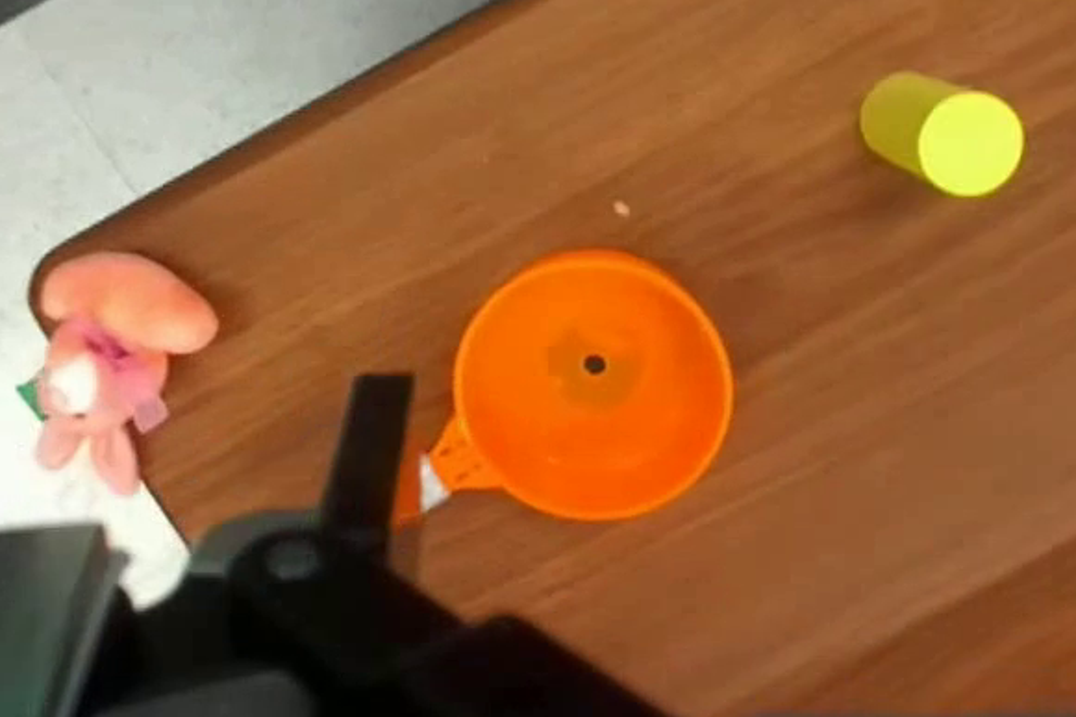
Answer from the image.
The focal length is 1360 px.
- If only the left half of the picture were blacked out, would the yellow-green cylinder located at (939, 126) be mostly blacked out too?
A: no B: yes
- A: no
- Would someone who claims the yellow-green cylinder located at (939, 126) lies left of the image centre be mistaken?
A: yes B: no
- A: yes
